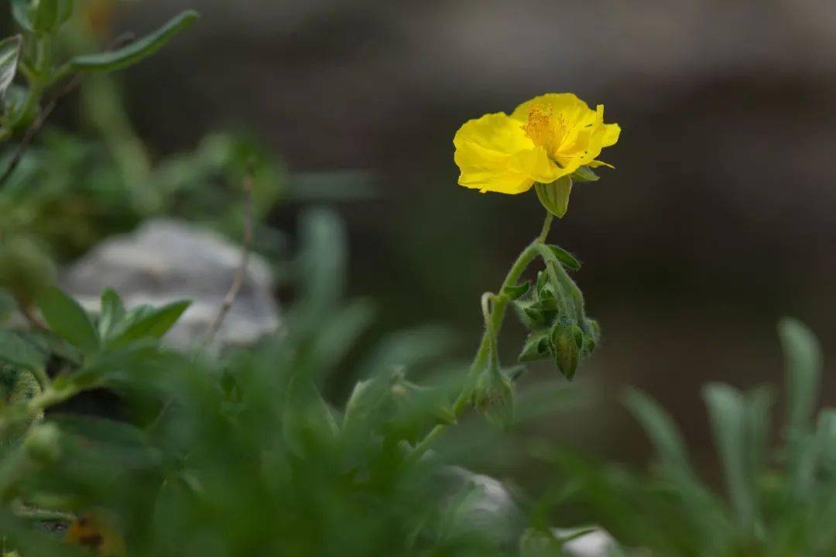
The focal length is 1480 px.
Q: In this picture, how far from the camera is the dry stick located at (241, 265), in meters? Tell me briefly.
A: About 0.236 meters.
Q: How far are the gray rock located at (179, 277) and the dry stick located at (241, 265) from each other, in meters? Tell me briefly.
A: I get 0.042 meters.
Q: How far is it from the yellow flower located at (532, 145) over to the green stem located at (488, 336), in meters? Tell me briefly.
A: Roughly 0.026 meters in a straight line.
